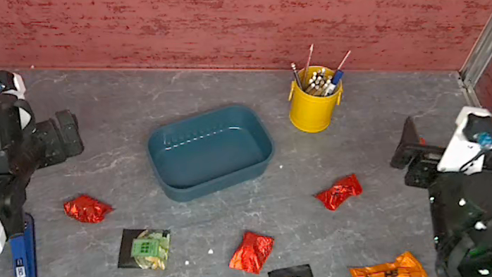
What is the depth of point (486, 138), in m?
0.620
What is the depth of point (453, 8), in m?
1.141
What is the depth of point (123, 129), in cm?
112.6
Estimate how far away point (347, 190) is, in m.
0.992
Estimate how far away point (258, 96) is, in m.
1.202
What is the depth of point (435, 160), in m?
0.692
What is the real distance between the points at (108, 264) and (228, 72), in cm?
54.5
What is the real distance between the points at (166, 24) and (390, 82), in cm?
55.7
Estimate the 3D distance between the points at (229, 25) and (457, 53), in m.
0.564
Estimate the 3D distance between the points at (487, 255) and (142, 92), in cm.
78.8
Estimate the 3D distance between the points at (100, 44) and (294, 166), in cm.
53.6
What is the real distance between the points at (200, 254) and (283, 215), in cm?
17.8
